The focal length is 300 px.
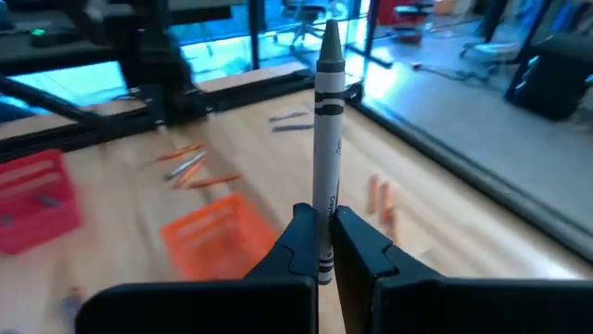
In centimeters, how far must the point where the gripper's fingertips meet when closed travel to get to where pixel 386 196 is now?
41.8

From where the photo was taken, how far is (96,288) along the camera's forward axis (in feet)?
1.211

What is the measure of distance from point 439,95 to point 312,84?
2.284 m

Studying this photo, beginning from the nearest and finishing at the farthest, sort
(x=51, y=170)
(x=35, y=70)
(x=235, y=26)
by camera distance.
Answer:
(x=51, y=170) < (x=35, y=70) < (x=235, y=26)

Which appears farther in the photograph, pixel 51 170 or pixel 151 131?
pixel 151 131

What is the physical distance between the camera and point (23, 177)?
472 millimetres

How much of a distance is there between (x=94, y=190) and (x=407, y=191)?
0.528m

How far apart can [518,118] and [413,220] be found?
101.36 inches

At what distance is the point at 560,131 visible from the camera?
2301 mm

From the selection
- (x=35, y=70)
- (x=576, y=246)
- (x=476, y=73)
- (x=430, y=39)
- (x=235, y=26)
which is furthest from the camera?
(x=430, y=39)

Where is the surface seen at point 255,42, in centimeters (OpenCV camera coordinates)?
(-42.5, -112.2, 269.0)

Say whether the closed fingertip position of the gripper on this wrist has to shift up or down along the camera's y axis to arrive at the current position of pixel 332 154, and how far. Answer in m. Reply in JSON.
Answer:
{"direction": "up", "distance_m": 0.022}

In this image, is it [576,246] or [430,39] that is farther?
[430,39]

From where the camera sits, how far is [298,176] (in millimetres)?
541

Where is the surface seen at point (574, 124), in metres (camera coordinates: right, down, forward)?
(2.171, -0.340, 2.380)

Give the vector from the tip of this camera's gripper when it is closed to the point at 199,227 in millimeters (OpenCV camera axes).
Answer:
(-150, 63, 298)

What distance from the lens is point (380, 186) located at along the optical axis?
525mm

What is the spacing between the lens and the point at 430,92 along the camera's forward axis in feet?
9.023

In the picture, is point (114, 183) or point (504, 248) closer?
point (504, 248)

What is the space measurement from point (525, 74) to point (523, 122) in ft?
1.488

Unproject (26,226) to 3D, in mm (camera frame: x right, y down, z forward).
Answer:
(-356, 77, 383)

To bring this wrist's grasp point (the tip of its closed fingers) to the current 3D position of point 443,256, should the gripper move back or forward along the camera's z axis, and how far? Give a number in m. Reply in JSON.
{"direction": "forward", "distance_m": 0.309}

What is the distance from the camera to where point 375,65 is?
10.554 feet

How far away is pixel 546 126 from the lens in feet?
7.689

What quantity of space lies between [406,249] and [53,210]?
482 millimetres

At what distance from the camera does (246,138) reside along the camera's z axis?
2.056 ft

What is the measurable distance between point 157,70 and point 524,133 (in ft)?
8.511
